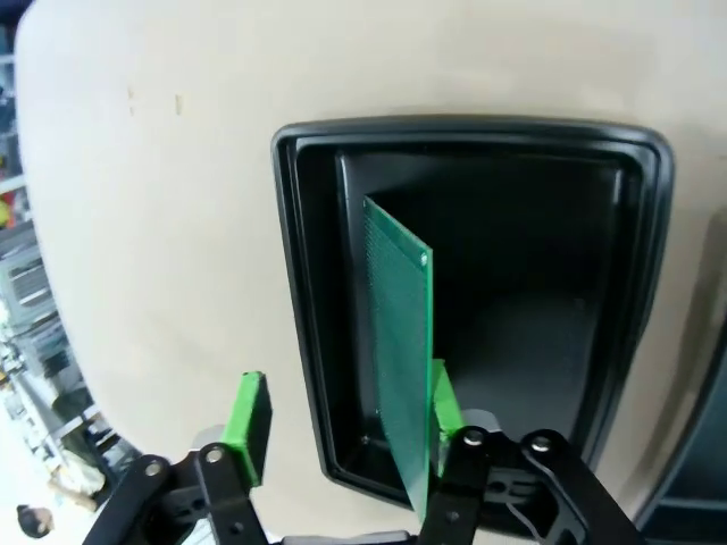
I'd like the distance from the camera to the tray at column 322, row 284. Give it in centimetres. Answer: The depth is 17.5 cm.
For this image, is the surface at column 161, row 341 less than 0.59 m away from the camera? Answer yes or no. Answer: yes
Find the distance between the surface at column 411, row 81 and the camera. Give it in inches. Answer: The camera is 5.7 in from the surface at column 411, row 81.
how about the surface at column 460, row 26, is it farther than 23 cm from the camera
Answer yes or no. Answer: no
